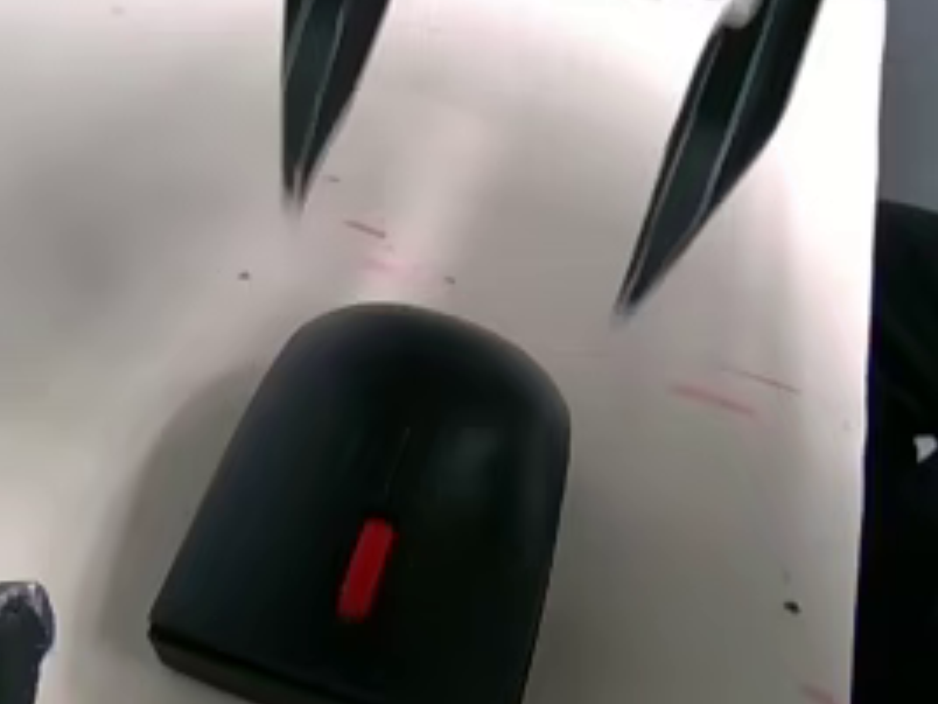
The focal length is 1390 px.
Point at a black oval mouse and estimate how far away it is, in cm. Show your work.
Location: (358, 586)
Edges: (218, 468), (546, 570)
Span in pixels = sqrt((546 - 218)^2 + (570 - 468)^2) = 343 px
True span: about 5.7 cm
Depth = focal length * true span / span in pixels = 1390 * 5.7 / 343 = 23.1 cm
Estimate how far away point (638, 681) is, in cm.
24.4
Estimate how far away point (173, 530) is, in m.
0.24
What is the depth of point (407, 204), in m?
0.37
